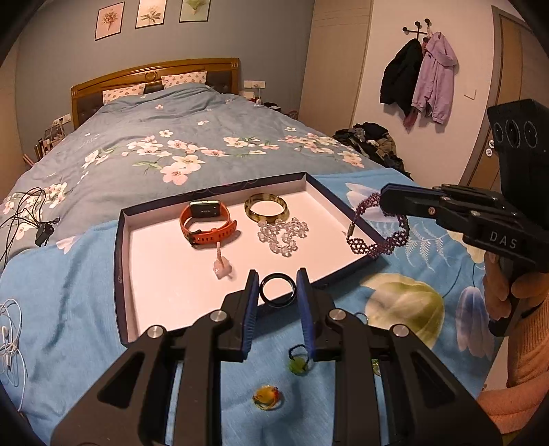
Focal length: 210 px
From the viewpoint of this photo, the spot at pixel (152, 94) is 134.2 centimetres away.
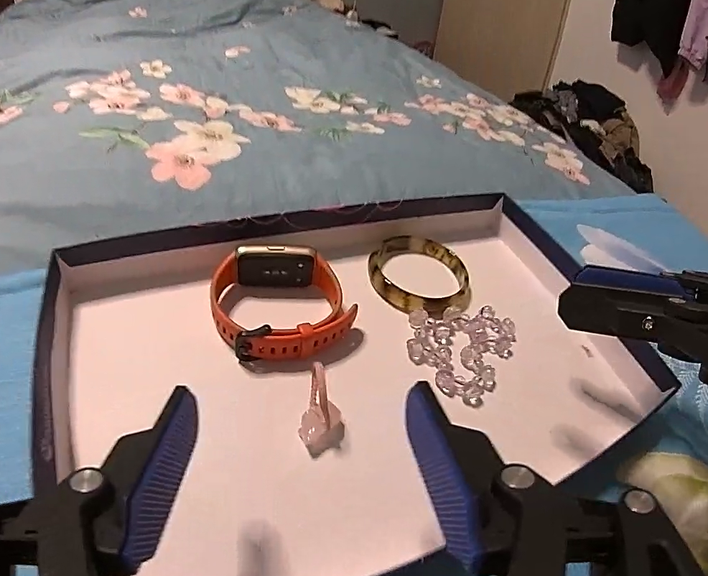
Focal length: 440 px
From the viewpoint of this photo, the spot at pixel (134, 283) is 21.9 centimetres away.
